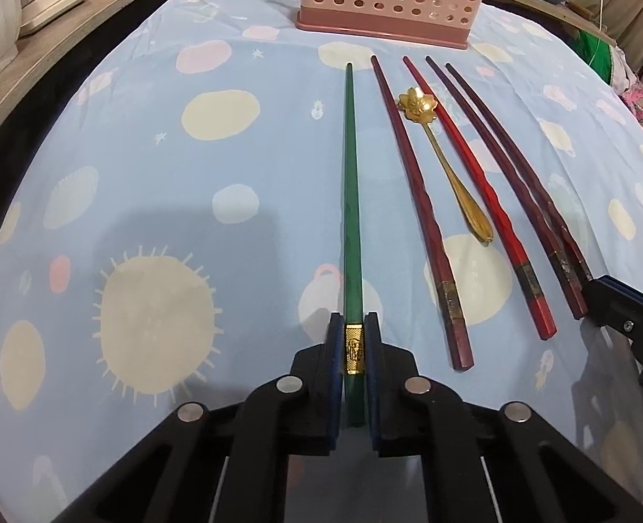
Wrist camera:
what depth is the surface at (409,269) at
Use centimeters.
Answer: 14.2 cm
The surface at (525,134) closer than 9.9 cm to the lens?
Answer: No
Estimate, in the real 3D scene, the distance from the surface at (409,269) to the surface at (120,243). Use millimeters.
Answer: 142 mm
